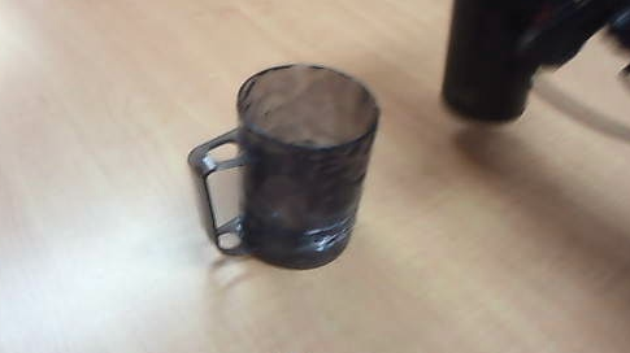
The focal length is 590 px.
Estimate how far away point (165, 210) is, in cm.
37.1
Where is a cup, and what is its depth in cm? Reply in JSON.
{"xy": [302, 165], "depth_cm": 29.2}
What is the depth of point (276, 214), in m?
0.32
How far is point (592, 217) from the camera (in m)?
0.42
